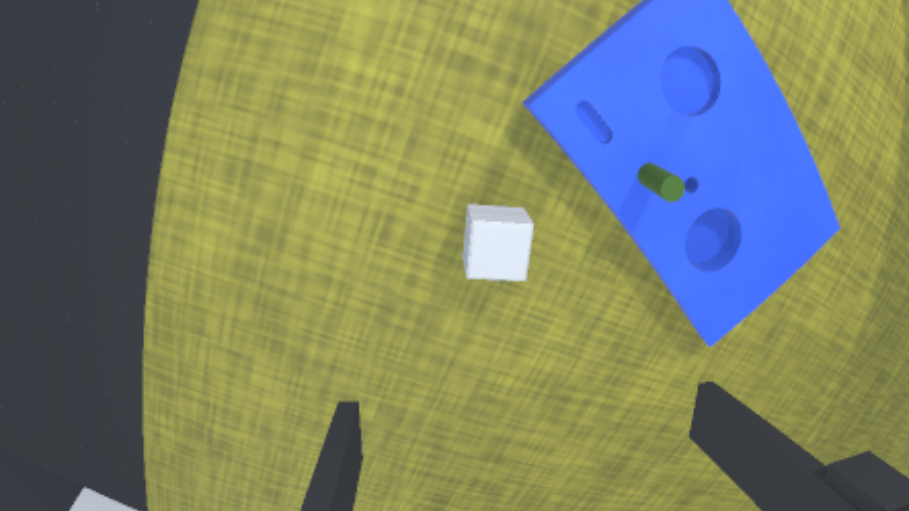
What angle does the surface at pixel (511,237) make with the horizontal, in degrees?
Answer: 1°.
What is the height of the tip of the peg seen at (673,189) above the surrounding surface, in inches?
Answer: 1 inch.
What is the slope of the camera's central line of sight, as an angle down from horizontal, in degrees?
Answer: 68°.
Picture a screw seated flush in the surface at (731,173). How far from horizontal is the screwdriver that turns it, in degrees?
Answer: 90°.
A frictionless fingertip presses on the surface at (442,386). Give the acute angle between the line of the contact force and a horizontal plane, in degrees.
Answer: 90°.
